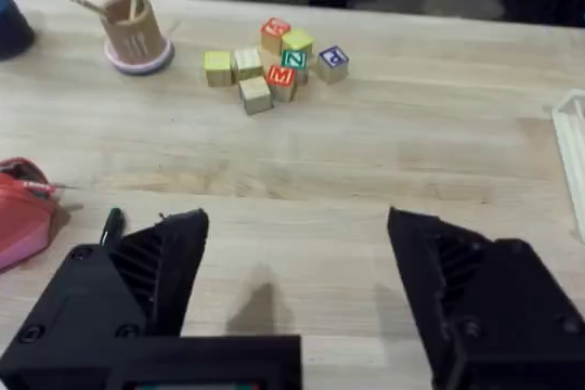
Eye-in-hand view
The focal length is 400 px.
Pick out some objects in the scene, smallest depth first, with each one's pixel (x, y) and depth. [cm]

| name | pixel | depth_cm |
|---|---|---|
| wooden letter block | [255, 93] | 45.5 |
| brown pencil cup | [138, 42] | 45.9 |
| wooden letter block | [282, 81] | 46.5 |
| red object | [276, 75] | 47.0 |
| wooden letter block | [217, 64] | 47.1 |
| wooden letter block | [248, 64] | 47.5 |
| wooden letter block | [332, 65] | 48.3 |
| wooden letter block | [297, 61] | 48.3 |
| pink round coaster | [158, 63] | 48.9 |
| wooden letter block | [295, 39] | 49.9 |
| wooden letter block | [272, 33] | 50.3 |
| red object | [275, 27] | 50.9 |

